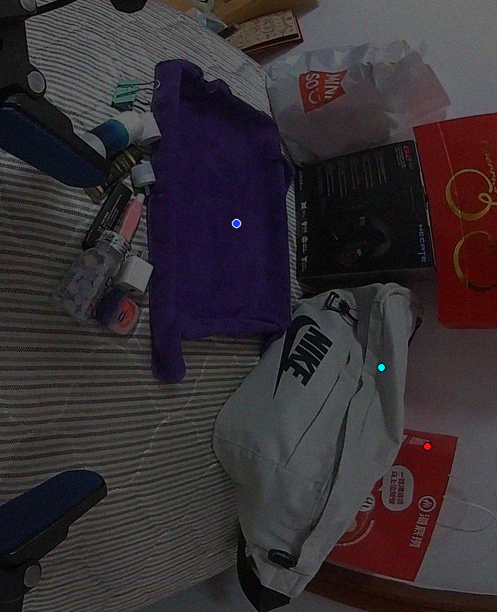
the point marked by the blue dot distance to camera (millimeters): 429
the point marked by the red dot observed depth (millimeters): 372
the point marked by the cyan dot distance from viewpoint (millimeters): 397
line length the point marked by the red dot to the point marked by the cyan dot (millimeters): 132
